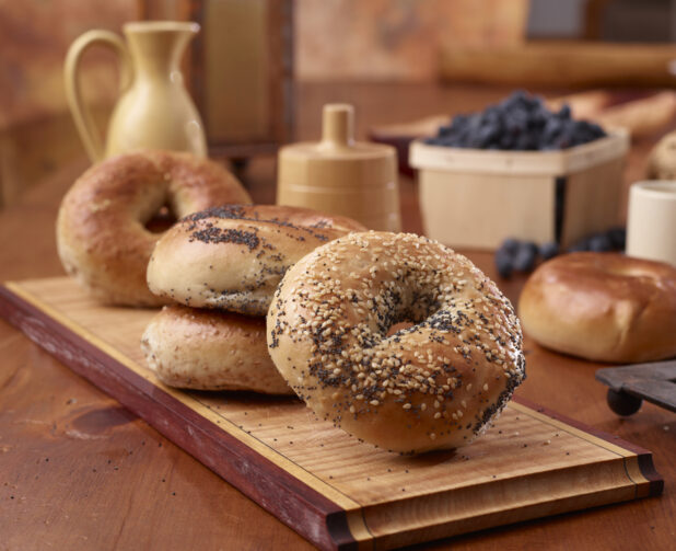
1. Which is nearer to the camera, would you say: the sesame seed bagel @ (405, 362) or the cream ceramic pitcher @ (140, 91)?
the sesame seed bagel
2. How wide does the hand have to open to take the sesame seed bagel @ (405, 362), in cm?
approximately 11.6 cm
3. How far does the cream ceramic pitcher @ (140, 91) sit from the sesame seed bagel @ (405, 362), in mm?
approximately 406 mm
